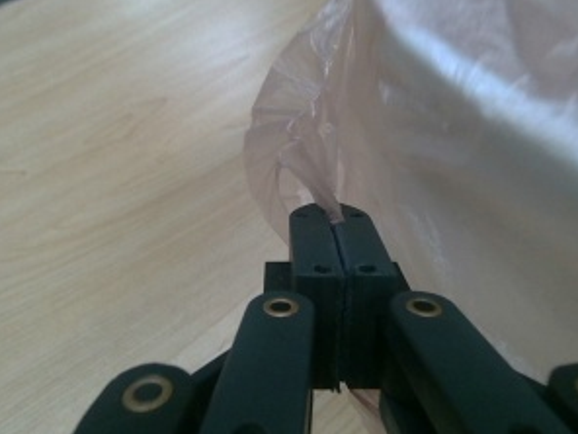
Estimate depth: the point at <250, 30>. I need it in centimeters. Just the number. 33.3
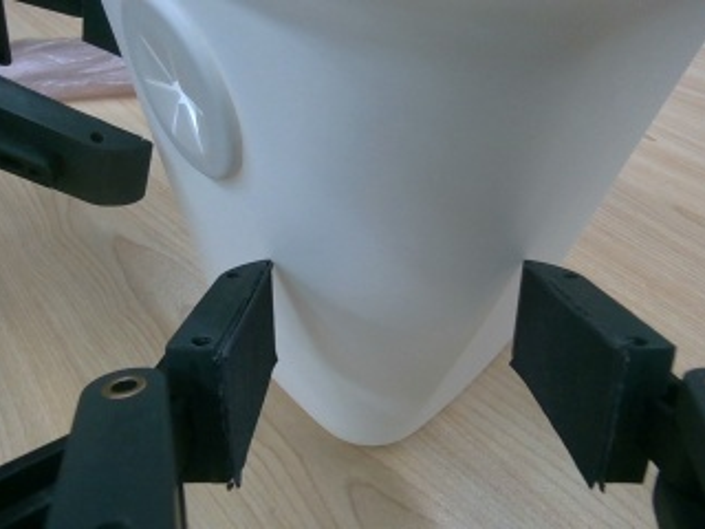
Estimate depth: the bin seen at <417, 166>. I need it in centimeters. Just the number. 8.9
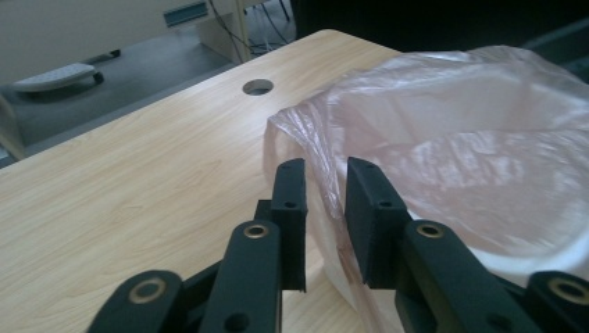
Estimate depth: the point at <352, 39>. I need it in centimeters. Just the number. 58.6
